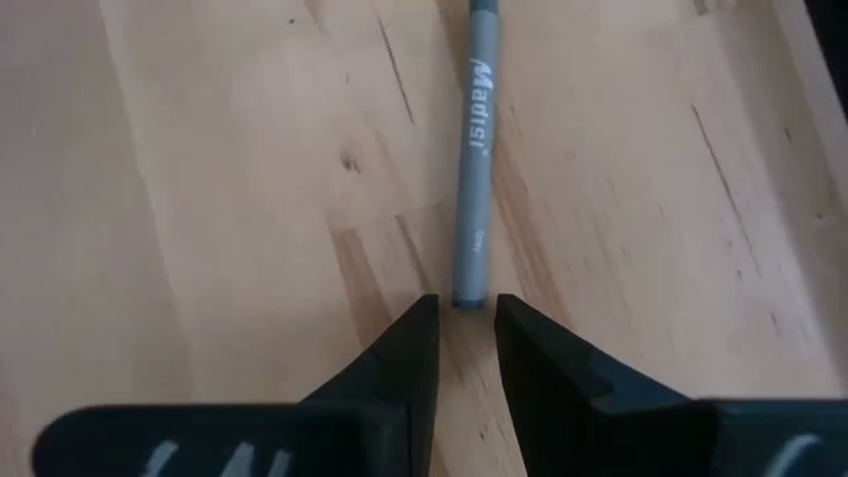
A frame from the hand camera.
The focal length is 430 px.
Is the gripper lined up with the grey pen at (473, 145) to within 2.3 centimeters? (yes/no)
no
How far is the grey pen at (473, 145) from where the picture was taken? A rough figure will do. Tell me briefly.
About 11 centimeters.
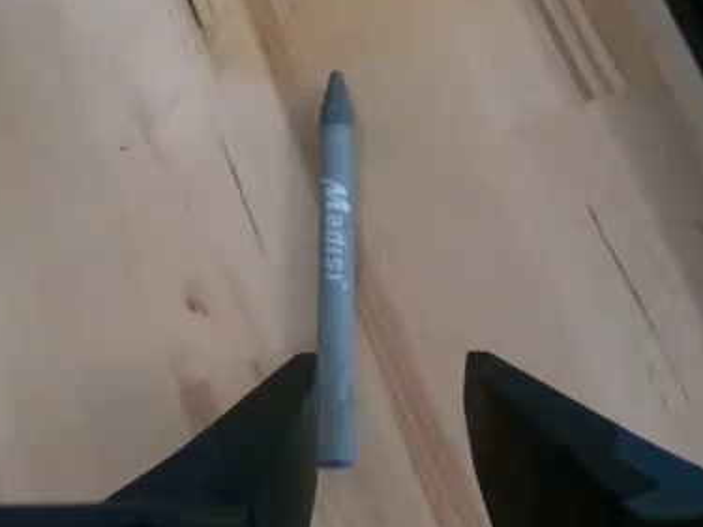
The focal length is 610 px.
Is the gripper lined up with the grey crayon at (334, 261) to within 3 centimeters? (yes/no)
yes
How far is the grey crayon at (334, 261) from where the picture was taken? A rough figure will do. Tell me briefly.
About 13 centimeters.
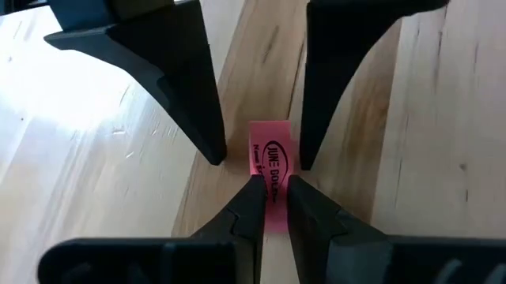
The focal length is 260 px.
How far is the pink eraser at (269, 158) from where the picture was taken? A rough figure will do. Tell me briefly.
About 12 centimeters.
